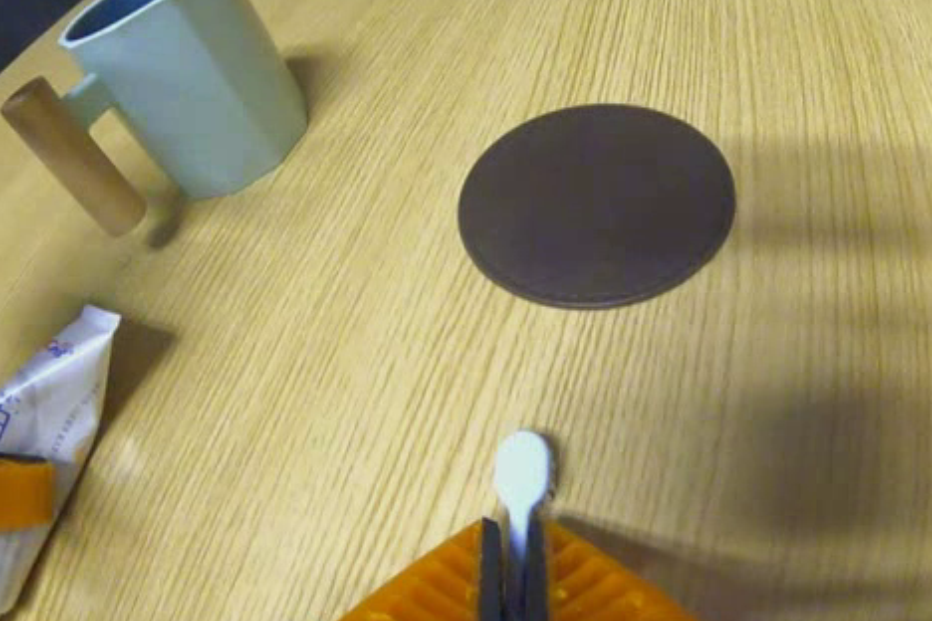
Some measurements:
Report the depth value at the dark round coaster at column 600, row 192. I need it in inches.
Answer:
Its depth is about 7.6 in.
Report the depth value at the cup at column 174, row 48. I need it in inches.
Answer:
Its depth is about 7.2 in.
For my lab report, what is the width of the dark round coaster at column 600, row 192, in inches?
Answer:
I'd put it at 3.3 in.
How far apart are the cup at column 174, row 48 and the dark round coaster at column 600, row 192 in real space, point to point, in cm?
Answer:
Estimated: 15.2 cm.
